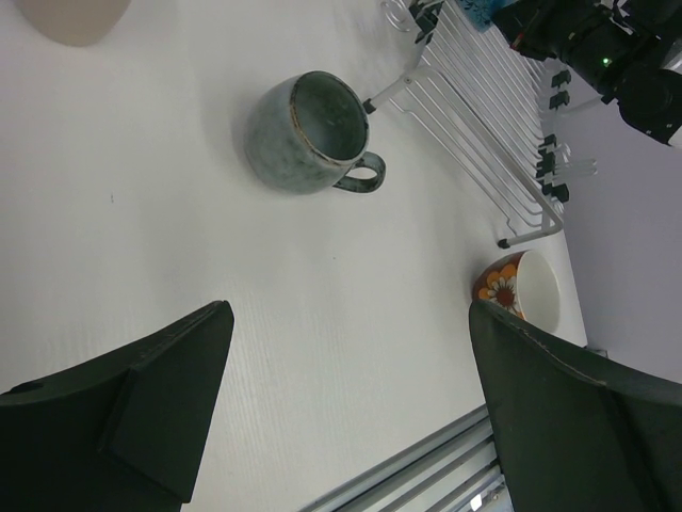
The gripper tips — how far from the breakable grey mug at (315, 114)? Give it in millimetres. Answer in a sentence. The gap between the jaw tips and the breakable grey mug at (315, 114) is about 268 mm.
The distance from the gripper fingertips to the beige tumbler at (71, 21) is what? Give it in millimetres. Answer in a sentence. From the fingertips, the distance to the beige tumbler at (71, 21) comes to 278 mm.
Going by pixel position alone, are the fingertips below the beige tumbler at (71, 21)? Yes.
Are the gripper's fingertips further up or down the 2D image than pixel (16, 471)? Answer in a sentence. The gripper's fingertips are further up in the 2D image.
